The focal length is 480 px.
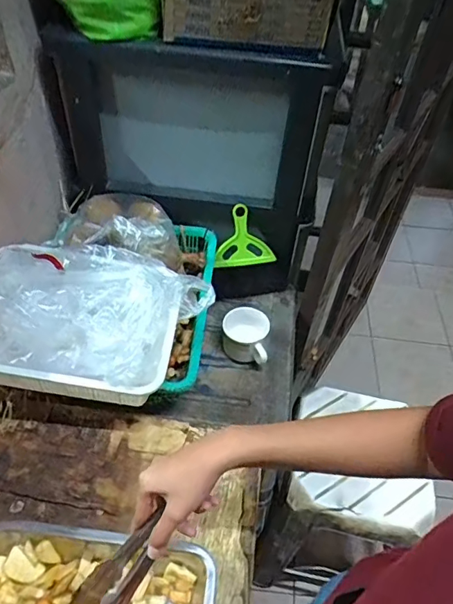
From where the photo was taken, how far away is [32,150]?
0.827m

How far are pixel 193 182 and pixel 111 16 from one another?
1.040 ft

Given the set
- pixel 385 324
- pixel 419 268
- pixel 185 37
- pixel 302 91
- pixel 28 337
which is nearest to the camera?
pixel 28 337

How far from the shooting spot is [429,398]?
187.3cm

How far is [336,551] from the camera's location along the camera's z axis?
125.3cm

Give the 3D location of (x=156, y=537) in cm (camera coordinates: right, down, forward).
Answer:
(-6.6, 22.4, 45.9)

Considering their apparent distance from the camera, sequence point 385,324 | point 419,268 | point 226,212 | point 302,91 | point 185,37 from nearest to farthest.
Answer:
point 185,37, point 302,91, point 226,212, point 385,324, point 419,268

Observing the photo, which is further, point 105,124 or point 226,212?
point 226,212

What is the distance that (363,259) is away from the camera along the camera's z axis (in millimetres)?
1342

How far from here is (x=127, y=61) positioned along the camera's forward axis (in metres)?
0.761

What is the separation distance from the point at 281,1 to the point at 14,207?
503 millimetres

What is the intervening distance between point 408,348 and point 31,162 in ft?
4.884

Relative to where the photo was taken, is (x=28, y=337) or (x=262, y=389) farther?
(x=262, y=389)

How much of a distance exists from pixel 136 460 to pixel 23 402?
0.175 m

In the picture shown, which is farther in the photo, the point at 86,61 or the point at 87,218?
the point at 87,218

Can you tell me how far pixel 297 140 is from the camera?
2.938 ft

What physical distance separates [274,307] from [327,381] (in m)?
1.051

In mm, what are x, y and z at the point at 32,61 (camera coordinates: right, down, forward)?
(-308, -383, 768)

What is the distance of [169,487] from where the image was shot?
458mm

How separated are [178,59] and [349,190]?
352mm

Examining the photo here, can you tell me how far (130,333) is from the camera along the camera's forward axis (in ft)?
2.110

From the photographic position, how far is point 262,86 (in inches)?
31.33

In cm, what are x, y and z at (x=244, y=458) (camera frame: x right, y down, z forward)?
(1.7, 14.8, 45.6)
